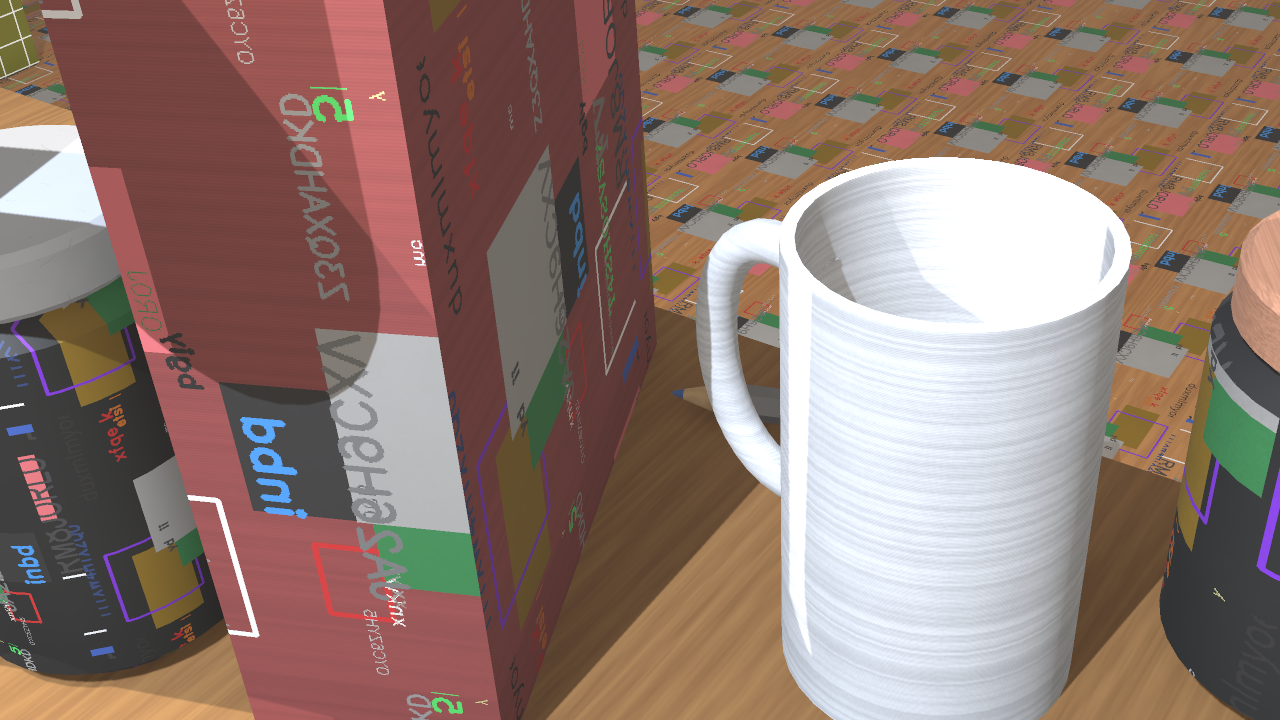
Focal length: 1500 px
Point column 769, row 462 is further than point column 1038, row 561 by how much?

6.3 cm more distance.

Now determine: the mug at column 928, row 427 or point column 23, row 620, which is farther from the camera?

The more distant is point column 23, row 620.

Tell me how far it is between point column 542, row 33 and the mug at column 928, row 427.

About 11.6 cm, straight-line.

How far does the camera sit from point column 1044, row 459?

Its depth is about 28.3 cm.

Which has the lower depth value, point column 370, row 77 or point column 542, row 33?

Point column 370, row 77 is nearer the lens.

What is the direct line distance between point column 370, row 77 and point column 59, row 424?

Somewhere around 12.3 cm.

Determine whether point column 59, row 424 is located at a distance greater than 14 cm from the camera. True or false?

True.

